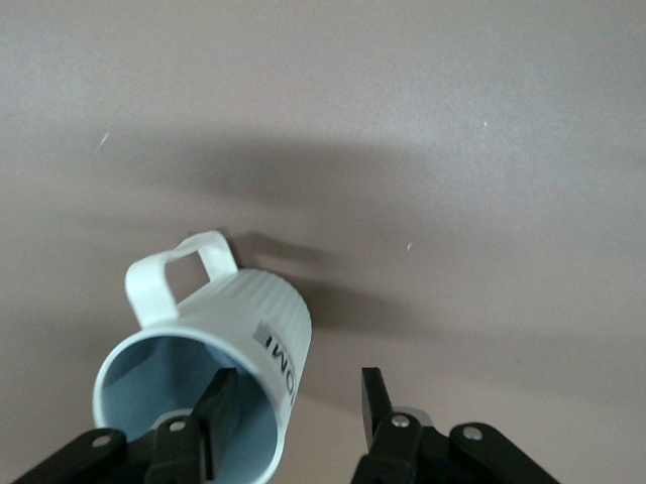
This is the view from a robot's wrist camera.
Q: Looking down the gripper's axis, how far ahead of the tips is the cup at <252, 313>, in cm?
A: about 1.4 centimetres
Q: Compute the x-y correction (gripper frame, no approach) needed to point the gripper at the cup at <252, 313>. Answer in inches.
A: left by 0.8 inches and up by 1.1 inches
